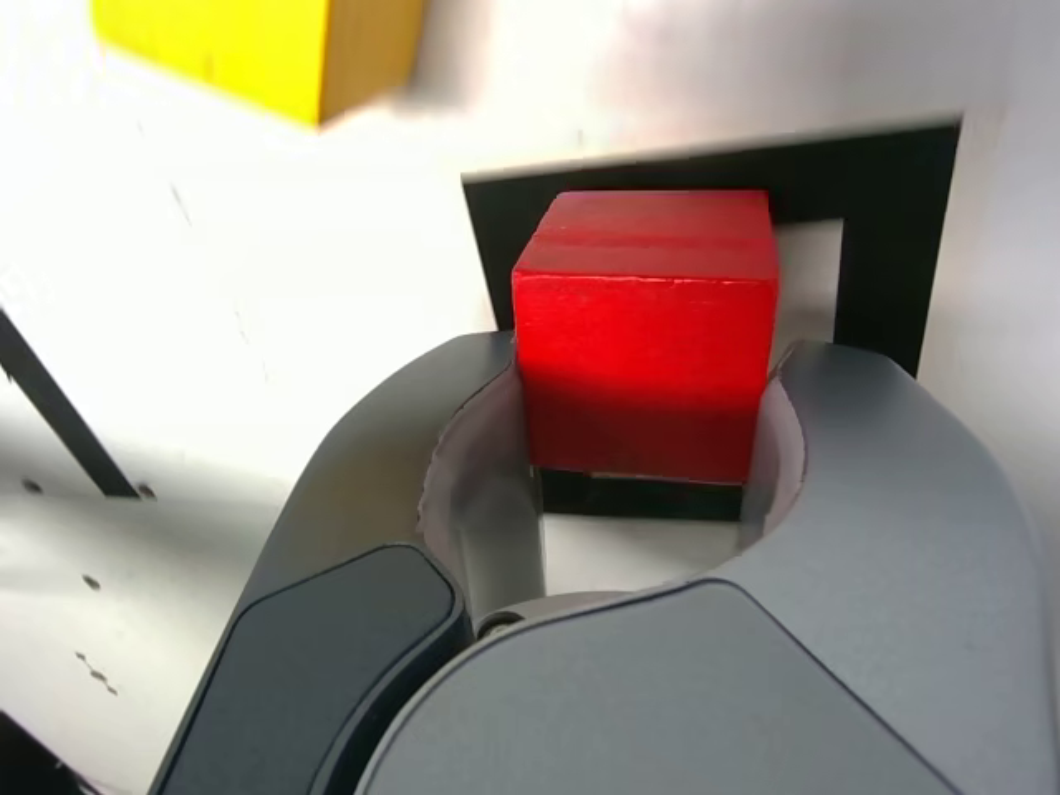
I'm about to grab the red cube at pixel (646, 289). How wide is it? Tell me briefly.
The physical width of the red cube at pixel (646, 289) comes out to 3.9 cm.
